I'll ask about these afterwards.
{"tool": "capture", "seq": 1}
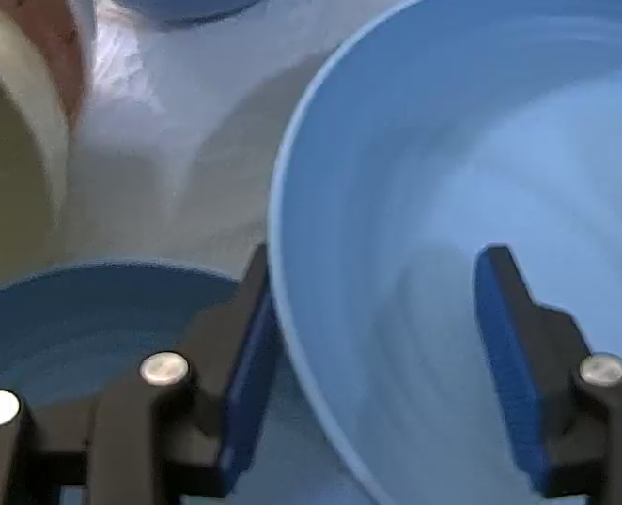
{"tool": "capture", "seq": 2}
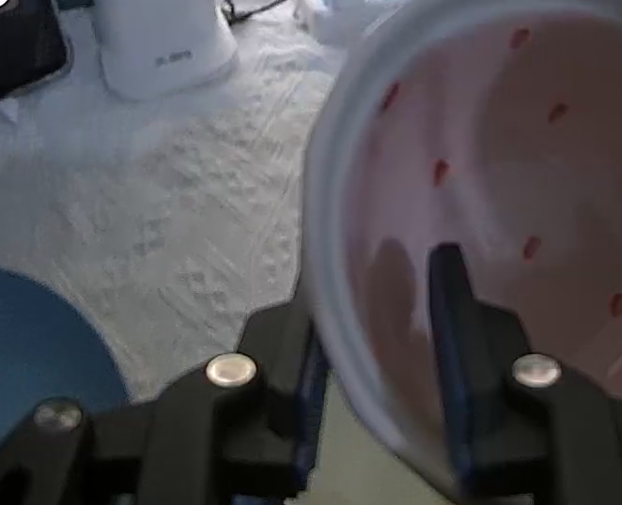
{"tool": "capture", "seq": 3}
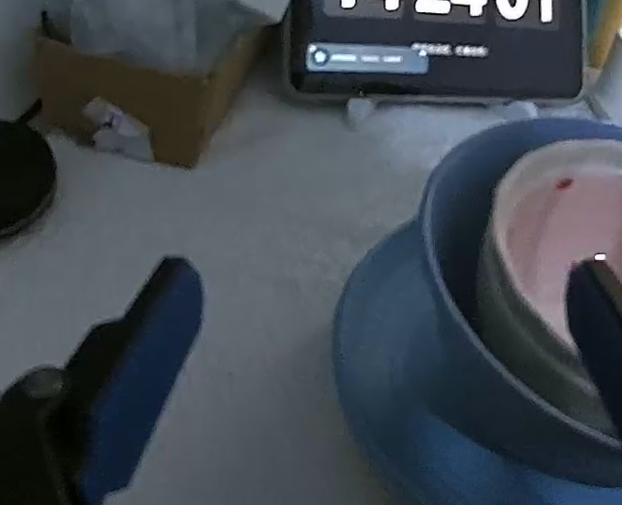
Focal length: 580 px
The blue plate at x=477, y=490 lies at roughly 19 cm from the camera.
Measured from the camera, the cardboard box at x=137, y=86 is 31 cm away.
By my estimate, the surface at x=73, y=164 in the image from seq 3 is 34 cm from the camera.
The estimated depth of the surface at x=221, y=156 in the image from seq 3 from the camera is 36 cm.
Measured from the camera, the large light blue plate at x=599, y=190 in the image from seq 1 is 15 cm away.
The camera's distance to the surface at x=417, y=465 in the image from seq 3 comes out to 19 cm.
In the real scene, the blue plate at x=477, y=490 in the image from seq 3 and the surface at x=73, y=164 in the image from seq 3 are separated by 29 cm, point to point.
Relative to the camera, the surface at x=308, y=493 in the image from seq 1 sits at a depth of 16 cm.
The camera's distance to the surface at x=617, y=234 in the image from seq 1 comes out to 14 cm.
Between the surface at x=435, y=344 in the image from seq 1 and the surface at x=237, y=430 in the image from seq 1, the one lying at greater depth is the surface at x=435, y=344 in the image from seq 1.
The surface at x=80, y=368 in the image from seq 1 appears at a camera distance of 18 cm.
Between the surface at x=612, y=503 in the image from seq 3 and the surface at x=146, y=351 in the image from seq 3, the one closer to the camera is the surface at x=146, y=351 in the image from seq 3.
